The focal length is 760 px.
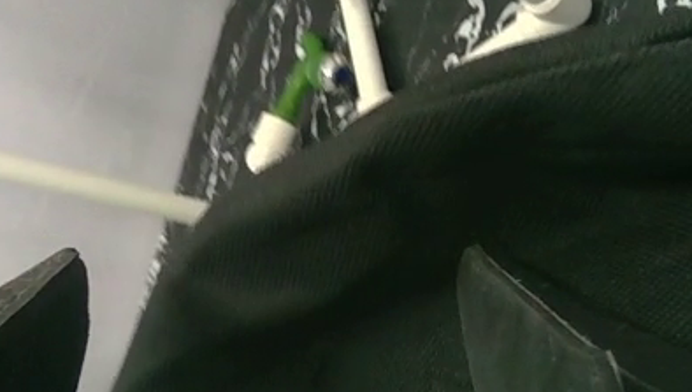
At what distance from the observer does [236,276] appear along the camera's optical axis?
0.16 m

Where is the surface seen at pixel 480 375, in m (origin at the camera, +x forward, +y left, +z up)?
(0.136, -0.023, -0.031)

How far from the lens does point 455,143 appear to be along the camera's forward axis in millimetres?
136

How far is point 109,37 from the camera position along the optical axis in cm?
87.0

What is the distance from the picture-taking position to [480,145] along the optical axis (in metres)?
0.14

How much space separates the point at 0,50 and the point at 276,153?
0.33m

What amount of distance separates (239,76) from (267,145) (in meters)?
0.17

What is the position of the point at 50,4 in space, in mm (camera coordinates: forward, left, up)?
(819, 332, 214)

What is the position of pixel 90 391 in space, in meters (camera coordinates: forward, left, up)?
(0.937, 0.319, -0.243)

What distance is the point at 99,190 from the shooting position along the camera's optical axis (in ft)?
2.14

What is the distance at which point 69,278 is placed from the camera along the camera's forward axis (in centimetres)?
12.8

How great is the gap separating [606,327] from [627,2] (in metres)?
0.49

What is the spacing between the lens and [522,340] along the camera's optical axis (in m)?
0.11

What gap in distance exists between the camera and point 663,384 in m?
0.08

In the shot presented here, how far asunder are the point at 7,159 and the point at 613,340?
1.946 ft

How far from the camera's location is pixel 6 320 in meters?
0.10
